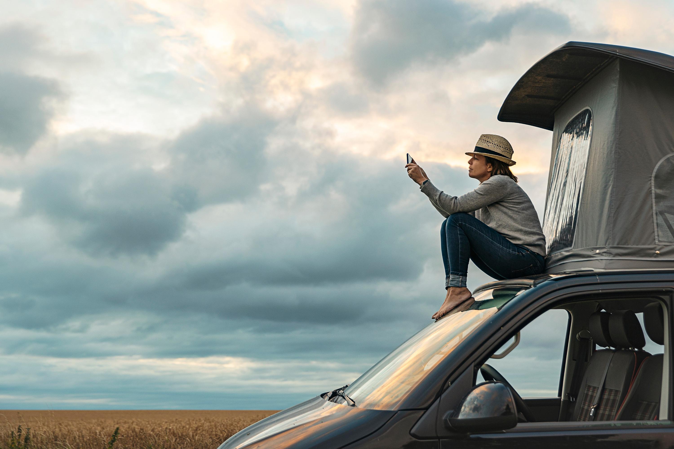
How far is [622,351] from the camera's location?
3.79m

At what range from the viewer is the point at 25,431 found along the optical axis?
9.16 m

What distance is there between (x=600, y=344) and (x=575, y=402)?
53cm

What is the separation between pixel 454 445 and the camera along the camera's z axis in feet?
8.73

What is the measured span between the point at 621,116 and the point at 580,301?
5.72 ft

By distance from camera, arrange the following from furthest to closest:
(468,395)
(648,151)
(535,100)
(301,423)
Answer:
1. (535,100)
2. (648,151)
3. (301,423)
4. (468,395)

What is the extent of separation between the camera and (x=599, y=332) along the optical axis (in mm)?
4055

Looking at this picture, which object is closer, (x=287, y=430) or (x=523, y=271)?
(x=287, y=430)

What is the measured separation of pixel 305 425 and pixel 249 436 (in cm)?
64

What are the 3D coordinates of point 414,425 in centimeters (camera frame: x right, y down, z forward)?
(36, 92, 271)

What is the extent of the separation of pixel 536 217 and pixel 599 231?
639 millimetres

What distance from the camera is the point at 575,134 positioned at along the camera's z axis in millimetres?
4871

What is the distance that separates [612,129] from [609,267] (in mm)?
1047

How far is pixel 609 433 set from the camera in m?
2.75

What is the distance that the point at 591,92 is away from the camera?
15.3 feet

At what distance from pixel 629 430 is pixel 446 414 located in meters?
0.86

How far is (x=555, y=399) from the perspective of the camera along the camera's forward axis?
14.3 feet

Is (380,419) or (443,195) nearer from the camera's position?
(380,419)

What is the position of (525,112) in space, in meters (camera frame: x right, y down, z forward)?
(1.83, -1.08, 5.75)

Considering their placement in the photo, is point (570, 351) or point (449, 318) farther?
point (570, 351)

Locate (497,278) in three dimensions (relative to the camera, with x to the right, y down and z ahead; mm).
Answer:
(1197, 404, 4438)

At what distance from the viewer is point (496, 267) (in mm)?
4281

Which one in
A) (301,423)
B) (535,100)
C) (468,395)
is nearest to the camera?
(468,395)
